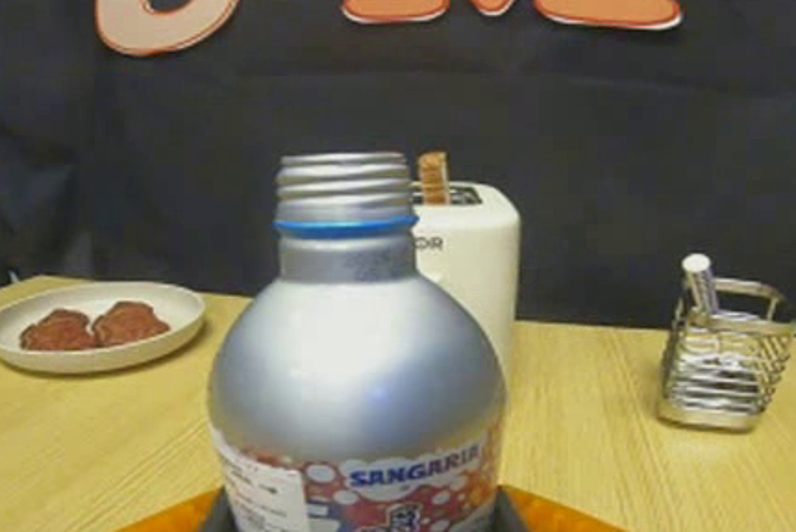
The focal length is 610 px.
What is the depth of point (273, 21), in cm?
66.8
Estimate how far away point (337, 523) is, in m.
0.11
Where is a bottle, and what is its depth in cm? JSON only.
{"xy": [352, 382], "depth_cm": 10.5}
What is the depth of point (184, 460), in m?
0.35
